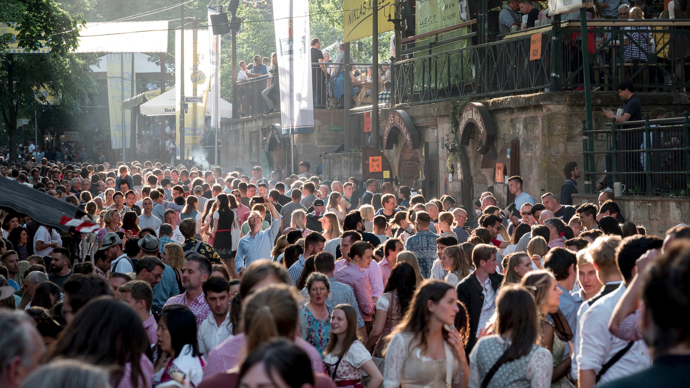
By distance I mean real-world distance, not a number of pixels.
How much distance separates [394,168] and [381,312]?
14.7 meters

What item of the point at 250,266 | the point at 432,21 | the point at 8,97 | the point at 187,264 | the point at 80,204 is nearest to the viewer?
the point at 250,266

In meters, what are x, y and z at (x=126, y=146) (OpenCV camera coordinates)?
(-10.81, -2.36, 39.47)

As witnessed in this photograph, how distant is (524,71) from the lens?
48.4 ft

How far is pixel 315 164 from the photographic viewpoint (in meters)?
26.3

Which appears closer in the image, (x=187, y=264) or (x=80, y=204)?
(x=187, y=264)

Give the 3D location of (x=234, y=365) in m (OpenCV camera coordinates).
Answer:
(-0.57, 0.89, 4.15)

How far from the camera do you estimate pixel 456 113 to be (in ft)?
56.3

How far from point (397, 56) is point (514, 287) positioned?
59.1ft

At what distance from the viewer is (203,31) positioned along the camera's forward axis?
27594mm

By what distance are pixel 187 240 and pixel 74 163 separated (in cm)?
2562

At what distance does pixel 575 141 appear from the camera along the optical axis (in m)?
13.9

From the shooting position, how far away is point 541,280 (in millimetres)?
5008

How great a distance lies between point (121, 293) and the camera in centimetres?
578

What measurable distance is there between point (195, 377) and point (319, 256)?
2.62m

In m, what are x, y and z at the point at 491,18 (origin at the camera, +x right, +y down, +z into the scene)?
(3.18, -3.80, 17.33)

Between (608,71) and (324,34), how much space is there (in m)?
40.3

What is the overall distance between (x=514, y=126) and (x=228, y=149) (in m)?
22.4

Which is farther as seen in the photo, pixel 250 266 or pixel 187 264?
pixel 187 264

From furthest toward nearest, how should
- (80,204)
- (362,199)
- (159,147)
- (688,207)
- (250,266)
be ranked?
(159,147) → (362,199) → (80,204) → (688,207) → (250,266)

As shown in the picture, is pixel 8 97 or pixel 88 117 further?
pixel 88 117

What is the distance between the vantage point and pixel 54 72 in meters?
26.4

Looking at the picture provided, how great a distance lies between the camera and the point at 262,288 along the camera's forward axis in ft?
12.7
